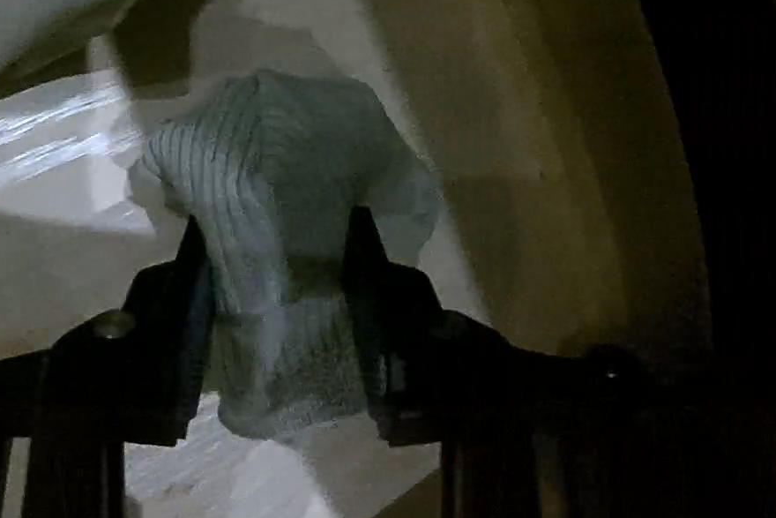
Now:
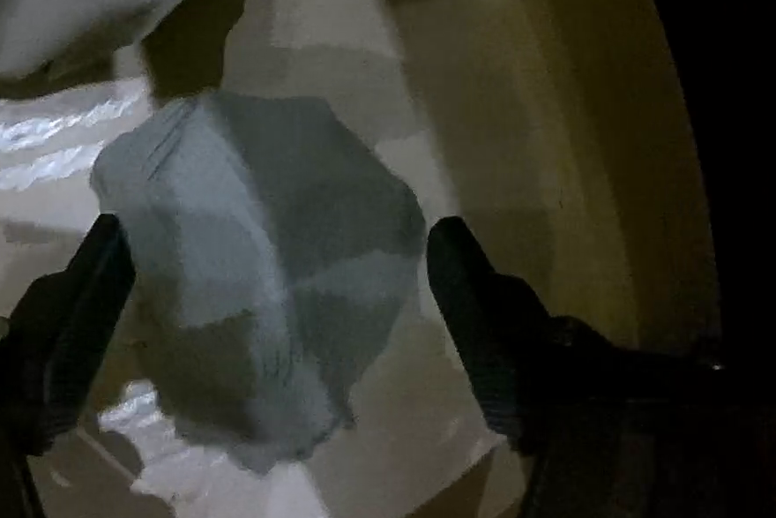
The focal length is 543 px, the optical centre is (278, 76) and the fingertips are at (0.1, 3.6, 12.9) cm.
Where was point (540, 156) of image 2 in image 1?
[516, 124]
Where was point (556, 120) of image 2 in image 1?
[530, 88]
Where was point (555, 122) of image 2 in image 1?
[530, 90]
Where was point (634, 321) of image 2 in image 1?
[621, 299]
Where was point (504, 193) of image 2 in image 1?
[485, 165]
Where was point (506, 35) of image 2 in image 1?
[475, 5]
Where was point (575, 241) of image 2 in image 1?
[557, 213]
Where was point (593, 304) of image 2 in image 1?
[576, 279]
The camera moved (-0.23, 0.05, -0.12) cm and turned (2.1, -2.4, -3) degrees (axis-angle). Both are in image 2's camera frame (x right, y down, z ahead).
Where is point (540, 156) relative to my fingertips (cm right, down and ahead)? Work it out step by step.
Match in image 1: (516, 124)
Lens distortion: too large to triangulate
Depth ≈ 23.4 cm
Right of the camera ≈ 12.4 cm
Down from the camera ≈ 3.8 cm
Offset = (right, down, depth) - fingertips = (12.4, 3.8, 23.4) - (0.1, 3.6, 12.9) = (12.3, 0.2, 10.5) cm
Is that point where the fingertips would close? no
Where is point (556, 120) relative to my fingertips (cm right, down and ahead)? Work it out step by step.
Match in image 1: (530, 88)
Lens distortion: too large to triangulate
Depth ≈ 22.4 cm
Right of the camera ≈ 12.7 cm
Down from the camera ≈ 2.0 cm
Offset = (right, down, depth) - fingertips = (12.7, 2.0, 22.4) - (0.1, 3.6, 12.9) = (12.6, -1.6, 9.5) cm
Is that point where the fingertips would close? no
